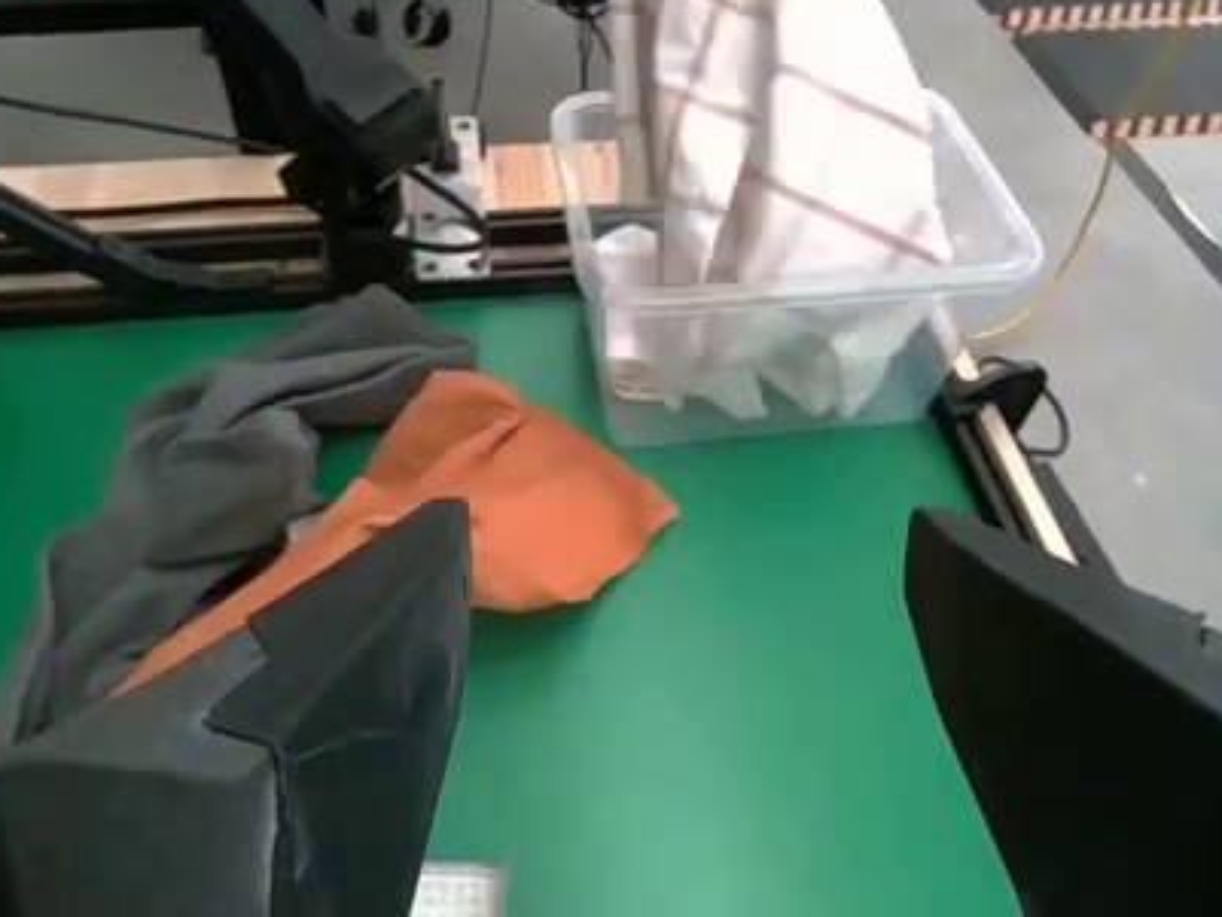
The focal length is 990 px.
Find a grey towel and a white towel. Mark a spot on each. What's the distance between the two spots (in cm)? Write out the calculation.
Grey towel: at (208, 495), depth ≈ 47.3 cm
White towel: at (763, 77), depth ≈ 49.1 cm
Offset in the image plane ≈ 34.0 cm
Depth offset = 49.1 - 47.3 = 1.8 cm
Distance = sqrt(offset in the image plane^2 + depth offset^2) = sqrt(34.0^2 + 1.8^2) = 34.0 cm
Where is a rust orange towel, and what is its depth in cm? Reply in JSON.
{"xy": [568, 510], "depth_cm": 55.3}
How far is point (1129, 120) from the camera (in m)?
2.446
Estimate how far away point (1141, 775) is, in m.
0.070
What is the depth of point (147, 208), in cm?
72.5
